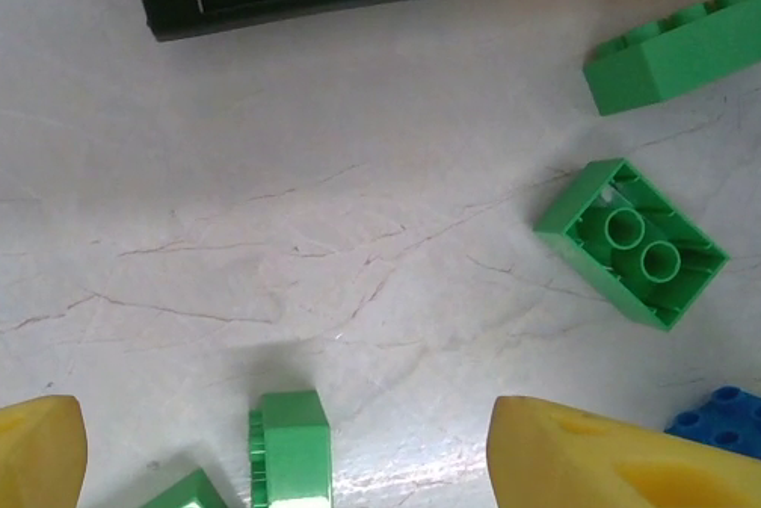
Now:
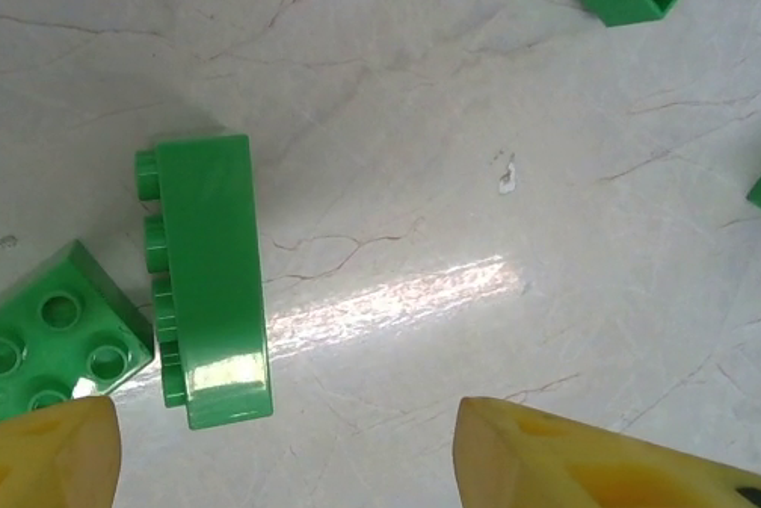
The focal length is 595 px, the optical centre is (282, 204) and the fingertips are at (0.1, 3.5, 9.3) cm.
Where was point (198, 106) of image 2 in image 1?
[296, 374]
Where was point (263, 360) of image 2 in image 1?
out of view
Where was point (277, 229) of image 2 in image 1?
[351, 470]
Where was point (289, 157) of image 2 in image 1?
[362, 415]
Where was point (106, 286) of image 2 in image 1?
[219, 507]
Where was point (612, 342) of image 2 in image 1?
out of view
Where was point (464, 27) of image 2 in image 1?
[506, 317]
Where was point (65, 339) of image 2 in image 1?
out of view
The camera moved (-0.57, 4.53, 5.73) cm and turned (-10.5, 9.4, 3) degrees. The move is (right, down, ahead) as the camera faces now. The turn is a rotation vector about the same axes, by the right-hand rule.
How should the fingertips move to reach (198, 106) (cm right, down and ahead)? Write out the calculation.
In image 1: (296, 374)
Lens distortion: small
Without the rotation = (296, 374) rotated by (10.5, -9.4, -3) degrees = (205, 263)
Disparity in y = 263 − 106 = 157 px
Pixels from centre = 263 − 204 = 59 px
Depth = (focal length × move down − pixels from centre × move ahead) / disparity = (595 × 4.53 − 59 × 5.73) / 157 = (2695.35 − 338.07) / 157 = 2357.28 / 157 = 15.0 cm
Right of the camera = (x − centre x) × depth / focal length = (198 − 282) × 15.0 / 595 = -2.1 cm
Down from the camera = (y − centre y) × depth / focal length = (106 − 204) × 15.0 / 595 = -2.5 cm
From the fingertips = (right, down, depth) − fingertips = (-2.1, -2.5, 15.0) − (0.1, 3.5, 9.3) = (-2.2, -6.0, 5.7) cm
Is that point where the fingertips would close? no
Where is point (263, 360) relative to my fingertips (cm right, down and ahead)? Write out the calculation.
In image 1: out of view, so can't triangulate
Estimated depth ≈ 13.2 cm
Right of the camera = (x − centre x) × depth / focal length = (263 − 282) × 13.2 / 595 = -0.4 cm
Down from the camera = (y − centre y) × depth / focal length = (360 − 204) × 13.2 / 595 = 3.5 cm
From the fingertips = (right, down, depth) − fingertips = (-0.4, 3.5, 13.2) − (0.1, 3.5, 9.3) = (-0.5, 0.0, 3.9) cm
Is that point where the fingertips would close? no
